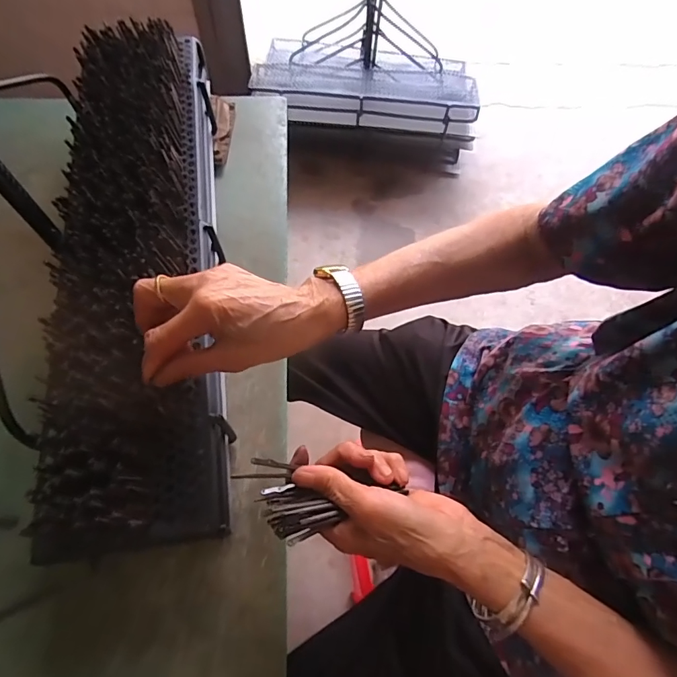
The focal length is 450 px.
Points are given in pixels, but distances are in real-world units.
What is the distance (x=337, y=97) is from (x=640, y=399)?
1214mm

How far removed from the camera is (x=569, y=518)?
34.5 centimetres

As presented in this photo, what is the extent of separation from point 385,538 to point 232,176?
518 millimetres

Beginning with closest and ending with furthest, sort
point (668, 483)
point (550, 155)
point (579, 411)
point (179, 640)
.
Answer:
point (668, 483)
point (579, 411)
point (179, 640)
point (550, 155)

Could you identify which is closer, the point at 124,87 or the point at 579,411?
the point at 579,411

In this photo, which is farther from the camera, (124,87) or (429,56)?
(429,56)

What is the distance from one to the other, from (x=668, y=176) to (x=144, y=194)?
1.416ft

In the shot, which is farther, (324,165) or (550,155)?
(550,155)

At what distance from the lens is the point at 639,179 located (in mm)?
290

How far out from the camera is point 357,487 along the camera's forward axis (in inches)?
12.32

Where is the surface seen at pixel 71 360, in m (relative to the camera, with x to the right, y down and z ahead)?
(-0.221, 0.018, 0.371)

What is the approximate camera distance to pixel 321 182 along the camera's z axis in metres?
1.67

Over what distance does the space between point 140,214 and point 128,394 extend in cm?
18.1

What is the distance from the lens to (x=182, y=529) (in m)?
0.35

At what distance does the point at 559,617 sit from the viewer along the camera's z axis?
0.937 feet

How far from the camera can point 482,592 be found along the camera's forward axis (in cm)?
28.4

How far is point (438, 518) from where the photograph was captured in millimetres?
301

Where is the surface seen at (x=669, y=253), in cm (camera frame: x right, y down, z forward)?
(22.0, -5.6, 29.9)

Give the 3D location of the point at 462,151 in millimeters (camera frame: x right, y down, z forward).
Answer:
(397, -598, 1459)

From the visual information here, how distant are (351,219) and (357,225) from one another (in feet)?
0.11

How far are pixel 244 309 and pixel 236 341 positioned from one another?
0.02m

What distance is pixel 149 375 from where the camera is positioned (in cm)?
32.9

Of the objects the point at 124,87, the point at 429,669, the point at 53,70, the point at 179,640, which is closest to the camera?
the point at 179,640
